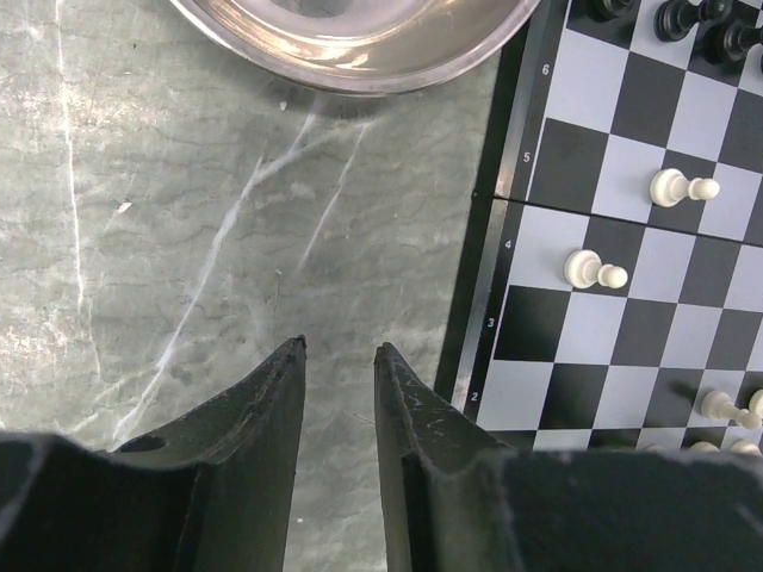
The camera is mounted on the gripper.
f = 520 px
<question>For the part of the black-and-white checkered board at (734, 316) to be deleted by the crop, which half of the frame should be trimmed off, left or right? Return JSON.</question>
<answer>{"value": "right"}</answer>
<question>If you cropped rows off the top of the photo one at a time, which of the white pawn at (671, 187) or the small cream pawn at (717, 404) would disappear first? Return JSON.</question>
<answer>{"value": "the white pawn"}</answer>
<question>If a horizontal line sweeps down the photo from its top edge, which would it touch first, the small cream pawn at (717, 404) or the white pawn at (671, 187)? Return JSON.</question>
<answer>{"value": "the white pawn"}</answer>
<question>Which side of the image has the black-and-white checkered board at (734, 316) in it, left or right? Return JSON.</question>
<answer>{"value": "right"}</answer>
